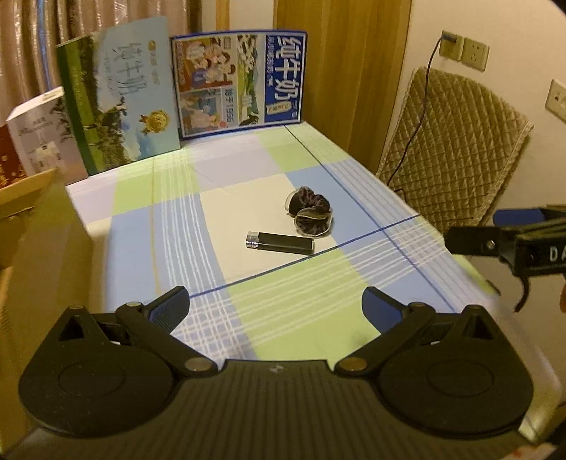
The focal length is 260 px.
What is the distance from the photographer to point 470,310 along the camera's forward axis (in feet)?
0.244

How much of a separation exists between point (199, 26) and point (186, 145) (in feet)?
3.265

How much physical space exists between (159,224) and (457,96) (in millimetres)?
804

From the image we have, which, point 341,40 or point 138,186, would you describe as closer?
point 138,186

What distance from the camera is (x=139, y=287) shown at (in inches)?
10.57

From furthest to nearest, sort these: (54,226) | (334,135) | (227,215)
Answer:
(334,135)
(227,215)
(54,226)

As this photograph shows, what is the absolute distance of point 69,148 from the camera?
1.196 feet

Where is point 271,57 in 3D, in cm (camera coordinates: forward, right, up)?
(46.5, -1.1, 34.2)

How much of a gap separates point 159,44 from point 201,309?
0.417m

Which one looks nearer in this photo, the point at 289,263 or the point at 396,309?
the point at 396,309

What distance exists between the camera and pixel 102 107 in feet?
1.167

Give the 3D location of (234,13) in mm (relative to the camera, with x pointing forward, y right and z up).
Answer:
(655, -137, 692)

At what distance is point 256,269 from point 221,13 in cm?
91.4

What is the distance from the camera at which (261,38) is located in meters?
0.430

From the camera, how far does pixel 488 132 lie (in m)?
0.505

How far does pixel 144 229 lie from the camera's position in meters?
0.333

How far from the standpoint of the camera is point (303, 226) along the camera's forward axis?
1.095 feet

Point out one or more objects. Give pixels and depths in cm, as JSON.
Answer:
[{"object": "checked tablecloth", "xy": [247, 166], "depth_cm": 45.3}, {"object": "dark scrunchie", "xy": [311, 210], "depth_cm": 32.5}, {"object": "black lighter", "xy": [279, 243], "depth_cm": 31.7}]
